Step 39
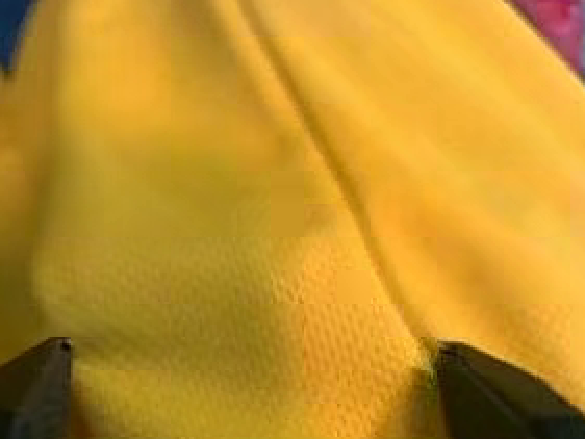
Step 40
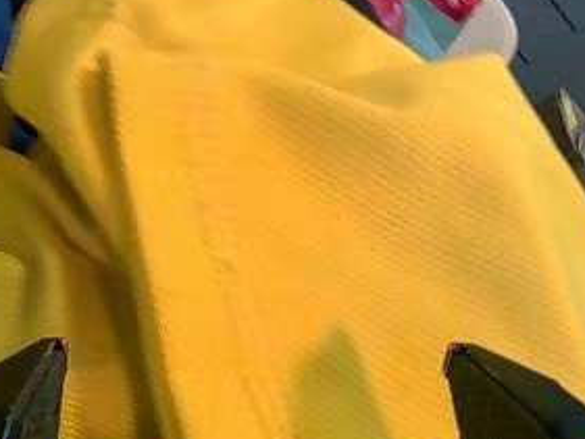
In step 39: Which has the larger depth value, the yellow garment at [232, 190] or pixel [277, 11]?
Pixel [277, 11].

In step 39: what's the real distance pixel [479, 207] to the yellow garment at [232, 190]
Roughly 1.4in.

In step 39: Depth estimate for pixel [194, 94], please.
Close to 4.9in.

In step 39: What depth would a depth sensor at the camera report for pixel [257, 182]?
Roughly 4.5in from the viewpoint.

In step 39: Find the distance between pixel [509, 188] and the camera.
Somewhere near 5.2in.

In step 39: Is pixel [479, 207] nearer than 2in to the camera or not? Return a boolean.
false

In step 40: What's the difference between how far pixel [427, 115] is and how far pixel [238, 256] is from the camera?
Estimated 0.9in.

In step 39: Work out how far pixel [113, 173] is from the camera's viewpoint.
It's roughly 4.6in from the lens.

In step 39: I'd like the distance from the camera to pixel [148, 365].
I'd say 4.0in.

